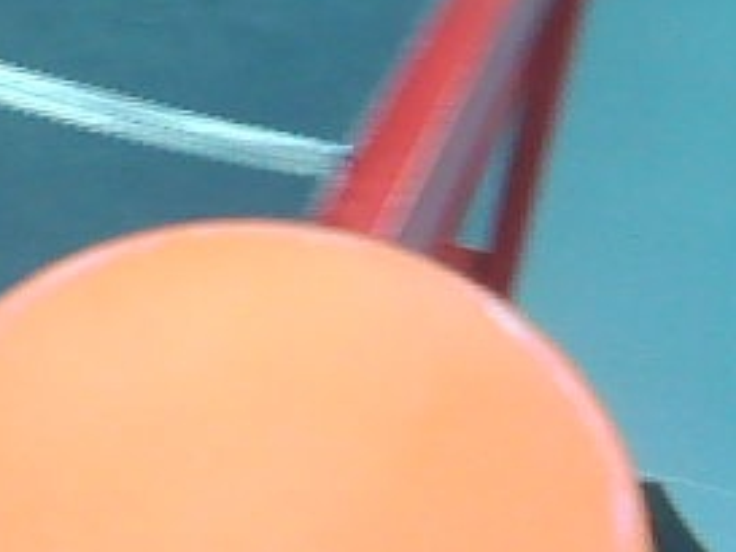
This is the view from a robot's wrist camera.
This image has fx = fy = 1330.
Prompt: Is pixel 33,179 in excess of 300 millimetres from the lens?
A) Yes
B) No
Response: A)

Prompt: depth from camera for the orange cylinder @ 257,526
A) 128 millimetres
B) 87 millimetres
C) 59 millimetres
Response: B)

Prompt: For this image, is pixel 195,262 less than 50 millimetres away from the camera?
A) No
B) Yes
Response: A)

Prompt: Find the distance between pixel 152,426 and the orange cylinder @ 257,526.
Response: 11 millimetres

Prompt: What distance is pixel 497,529 from the camera at?
A) 60 millimetres
B) 89 millimetres
Response: B)

